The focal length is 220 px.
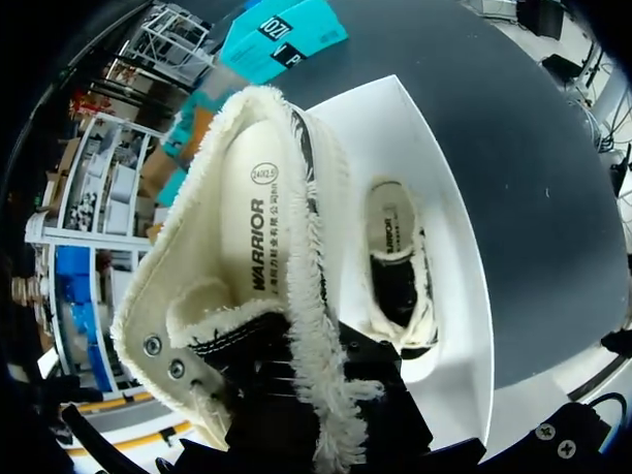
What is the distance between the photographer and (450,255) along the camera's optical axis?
244 mm

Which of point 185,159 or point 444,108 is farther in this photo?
point 185,159

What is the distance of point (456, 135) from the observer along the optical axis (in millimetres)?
250

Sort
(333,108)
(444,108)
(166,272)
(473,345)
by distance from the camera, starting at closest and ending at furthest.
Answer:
(166,272), (473,345), (444,108), (333,108)

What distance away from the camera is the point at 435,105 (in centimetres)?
26.8

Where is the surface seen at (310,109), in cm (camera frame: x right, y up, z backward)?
(-1.4, 25.6, -38.7)

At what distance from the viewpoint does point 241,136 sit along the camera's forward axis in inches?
3.89

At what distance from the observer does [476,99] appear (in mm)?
230

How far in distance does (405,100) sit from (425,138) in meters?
0.087

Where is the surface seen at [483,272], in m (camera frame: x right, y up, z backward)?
(0.215, -0.043, -0.218)

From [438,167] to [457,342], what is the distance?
0.242m

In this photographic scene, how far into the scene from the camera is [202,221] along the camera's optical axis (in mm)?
94

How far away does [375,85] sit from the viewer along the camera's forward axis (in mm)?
324

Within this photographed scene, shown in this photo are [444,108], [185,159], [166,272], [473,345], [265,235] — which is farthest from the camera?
[185,159]

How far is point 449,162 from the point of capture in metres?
0.255

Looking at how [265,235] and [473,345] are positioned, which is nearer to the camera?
[265,235]

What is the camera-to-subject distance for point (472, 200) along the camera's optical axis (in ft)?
0.770

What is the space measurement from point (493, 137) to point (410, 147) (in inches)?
5.44

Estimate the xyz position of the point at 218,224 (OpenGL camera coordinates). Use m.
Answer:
(-0.048, 0.006, -0.101)

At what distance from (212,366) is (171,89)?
418.5cm

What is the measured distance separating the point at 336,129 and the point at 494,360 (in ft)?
1.460

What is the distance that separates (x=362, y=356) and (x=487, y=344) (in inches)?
10.19

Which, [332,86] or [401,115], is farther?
[332,86]
